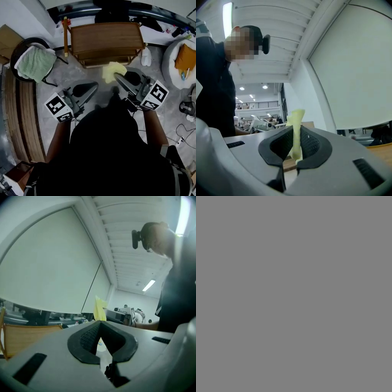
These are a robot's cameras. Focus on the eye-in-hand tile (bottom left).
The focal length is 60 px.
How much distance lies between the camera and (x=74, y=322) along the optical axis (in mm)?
1510

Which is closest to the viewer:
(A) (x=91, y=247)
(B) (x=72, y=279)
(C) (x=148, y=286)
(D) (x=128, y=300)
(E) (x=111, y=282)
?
(B) (x=72, y=279)

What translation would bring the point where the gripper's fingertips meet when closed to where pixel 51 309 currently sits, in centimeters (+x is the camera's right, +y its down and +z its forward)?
(-75.5, 20.0, 66.9)

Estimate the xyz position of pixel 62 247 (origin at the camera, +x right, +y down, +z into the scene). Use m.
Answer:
(-0.570, -0.728, 0.683)

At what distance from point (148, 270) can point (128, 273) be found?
87.8 centimetres

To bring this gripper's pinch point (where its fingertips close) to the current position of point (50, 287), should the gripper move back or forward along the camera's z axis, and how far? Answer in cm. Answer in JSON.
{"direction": "forward", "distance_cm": 60.6}

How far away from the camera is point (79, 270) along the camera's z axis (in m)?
1.13

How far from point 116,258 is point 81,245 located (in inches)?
56.26

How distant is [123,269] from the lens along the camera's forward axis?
2.27 meters

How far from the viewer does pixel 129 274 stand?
240.6 centimetres

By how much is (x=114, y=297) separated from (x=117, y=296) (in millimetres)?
251

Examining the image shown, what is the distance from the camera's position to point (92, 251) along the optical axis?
4.365 ft

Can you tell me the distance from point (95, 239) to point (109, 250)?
0.62 metres

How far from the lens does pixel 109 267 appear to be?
2093mm

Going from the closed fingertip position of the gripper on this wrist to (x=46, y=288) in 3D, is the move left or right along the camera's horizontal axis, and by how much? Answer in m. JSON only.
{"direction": "left", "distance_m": 0.741}

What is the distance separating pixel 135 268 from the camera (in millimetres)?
1945

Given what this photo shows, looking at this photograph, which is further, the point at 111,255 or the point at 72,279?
the point at 111,255

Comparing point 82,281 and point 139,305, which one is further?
point 139,305

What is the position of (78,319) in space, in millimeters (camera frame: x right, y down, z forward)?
(-661, 884, 1833)

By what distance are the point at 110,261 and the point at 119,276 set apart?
1.18m

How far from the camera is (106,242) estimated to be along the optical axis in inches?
51.63

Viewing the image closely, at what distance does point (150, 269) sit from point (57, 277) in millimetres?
2802

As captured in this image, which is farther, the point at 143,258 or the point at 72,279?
the point at 143,258

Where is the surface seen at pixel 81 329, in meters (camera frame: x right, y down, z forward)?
(-0.023, 0.050, 0.072)

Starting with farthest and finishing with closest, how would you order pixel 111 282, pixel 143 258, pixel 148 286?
1. pixel 111 282
2. pixel 148 286
3. pixel 143 258

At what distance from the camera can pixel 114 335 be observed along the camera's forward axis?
6.9 cm

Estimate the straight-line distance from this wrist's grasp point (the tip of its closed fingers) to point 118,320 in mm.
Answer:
168
